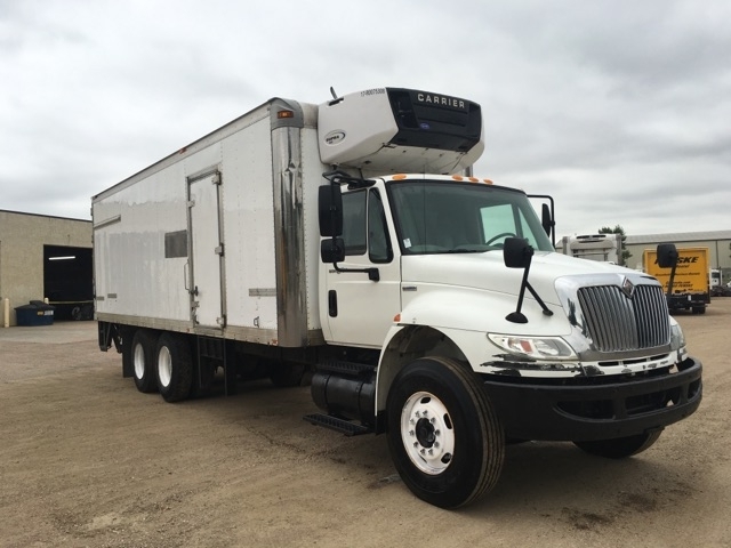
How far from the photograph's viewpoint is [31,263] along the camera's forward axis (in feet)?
98.8

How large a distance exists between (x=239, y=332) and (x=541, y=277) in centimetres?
386

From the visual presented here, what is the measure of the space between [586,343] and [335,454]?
3.03 meters

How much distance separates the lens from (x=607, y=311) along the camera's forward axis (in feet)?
14.4

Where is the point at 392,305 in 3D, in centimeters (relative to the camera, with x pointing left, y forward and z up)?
(-23, 539, -27)

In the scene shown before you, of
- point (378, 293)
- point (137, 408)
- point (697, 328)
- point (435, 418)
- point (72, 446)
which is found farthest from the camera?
point (697, 328)

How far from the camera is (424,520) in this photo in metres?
4.42

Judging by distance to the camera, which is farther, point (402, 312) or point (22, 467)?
point (22, 467)

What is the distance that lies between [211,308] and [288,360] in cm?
138

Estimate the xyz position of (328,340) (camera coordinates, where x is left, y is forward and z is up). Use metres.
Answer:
(0.37, 6.17, -0.66)

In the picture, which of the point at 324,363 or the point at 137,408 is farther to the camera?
the point at 137,408

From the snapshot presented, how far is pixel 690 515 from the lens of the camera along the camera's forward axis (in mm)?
4430

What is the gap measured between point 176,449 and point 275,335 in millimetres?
1658

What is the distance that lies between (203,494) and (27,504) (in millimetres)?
1405

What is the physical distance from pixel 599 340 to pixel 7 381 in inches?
447

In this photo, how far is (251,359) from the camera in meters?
8.70

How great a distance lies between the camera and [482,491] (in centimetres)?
438

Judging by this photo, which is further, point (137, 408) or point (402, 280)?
point (137, 408)

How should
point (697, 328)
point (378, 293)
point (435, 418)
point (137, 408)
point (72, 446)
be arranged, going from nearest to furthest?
point (435, 418) → point (378, 293) → point (72, 446) → point (137, 408) → point (697, 328)

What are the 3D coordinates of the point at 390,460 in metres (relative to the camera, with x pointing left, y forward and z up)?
(-0.24, 6.01, -1.81)

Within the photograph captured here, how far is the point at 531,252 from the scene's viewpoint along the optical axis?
13.8 ft

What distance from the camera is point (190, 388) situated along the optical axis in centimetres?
909

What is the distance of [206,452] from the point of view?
21.1 feet
